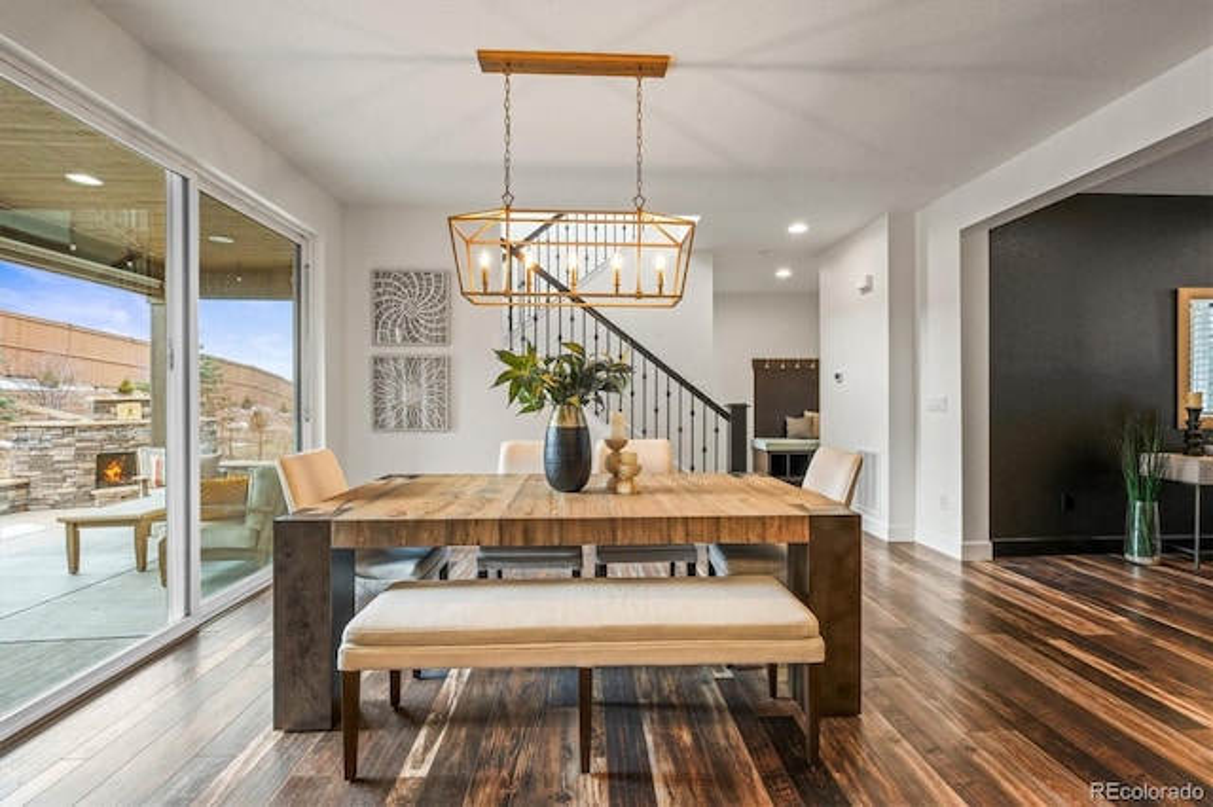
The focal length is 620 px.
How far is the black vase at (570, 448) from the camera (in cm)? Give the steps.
Endpoints: (569, 402), (568, 493)
Physical size ≈ 37.5 cm
Size in pixels = √((569 − 568)² + (493 − 402)²) = 91 px
Depth = focal length × physical size ÷ size in pixels = 620 × 37.5 ÷ 91 = 255.5 cm
